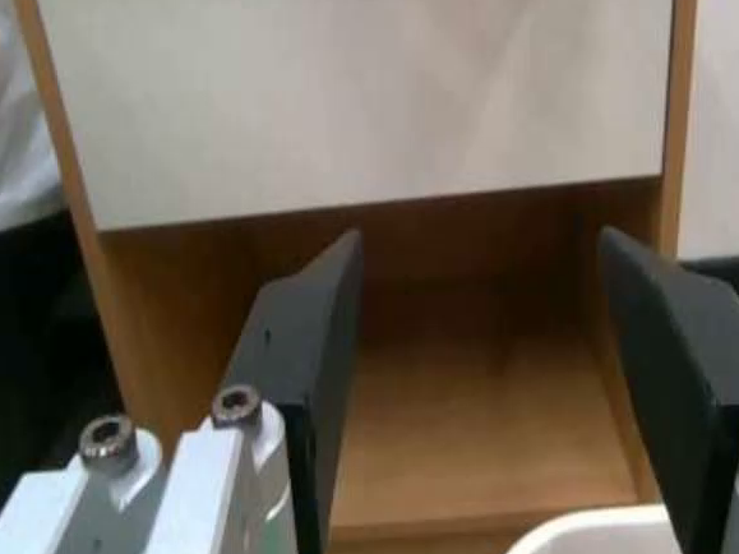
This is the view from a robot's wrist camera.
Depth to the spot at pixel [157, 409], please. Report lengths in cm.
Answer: 49.9 cm
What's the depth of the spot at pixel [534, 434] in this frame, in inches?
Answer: 21.9 in
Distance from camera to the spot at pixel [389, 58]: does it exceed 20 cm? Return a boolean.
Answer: true
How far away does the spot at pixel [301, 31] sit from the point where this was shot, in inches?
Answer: 14.3 in
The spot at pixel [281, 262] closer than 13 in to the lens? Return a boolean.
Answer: false
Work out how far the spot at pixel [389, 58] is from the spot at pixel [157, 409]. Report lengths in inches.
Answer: 11.1 in
